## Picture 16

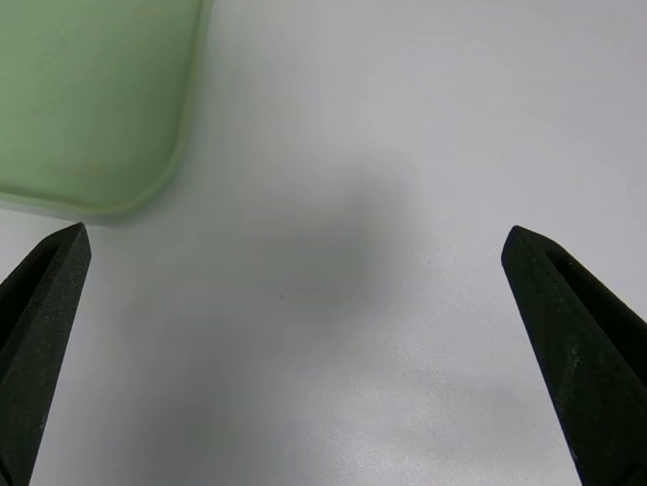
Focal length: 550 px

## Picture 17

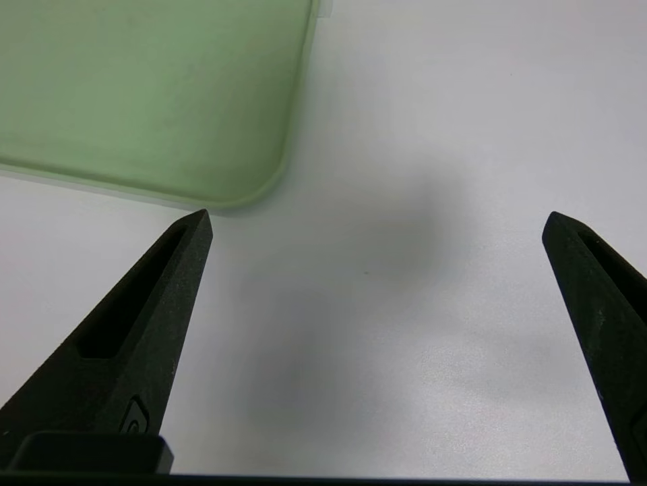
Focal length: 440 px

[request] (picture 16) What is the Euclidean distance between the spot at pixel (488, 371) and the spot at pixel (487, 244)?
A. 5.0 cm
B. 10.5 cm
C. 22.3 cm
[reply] A
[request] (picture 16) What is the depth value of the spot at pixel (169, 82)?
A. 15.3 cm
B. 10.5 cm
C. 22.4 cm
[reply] C
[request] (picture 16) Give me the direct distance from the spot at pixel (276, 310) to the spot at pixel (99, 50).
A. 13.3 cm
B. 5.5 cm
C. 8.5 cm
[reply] A
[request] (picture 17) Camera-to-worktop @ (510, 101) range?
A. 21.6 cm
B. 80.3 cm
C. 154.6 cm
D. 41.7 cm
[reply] A
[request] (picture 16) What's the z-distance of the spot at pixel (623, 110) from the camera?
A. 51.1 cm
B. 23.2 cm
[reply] B
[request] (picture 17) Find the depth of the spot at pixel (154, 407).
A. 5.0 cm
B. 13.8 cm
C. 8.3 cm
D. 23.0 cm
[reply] C
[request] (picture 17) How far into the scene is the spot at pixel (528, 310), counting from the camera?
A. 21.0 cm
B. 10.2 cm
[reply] A
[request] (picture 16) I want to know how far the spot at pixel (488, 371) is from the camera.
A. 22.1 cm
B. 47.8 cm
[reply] A
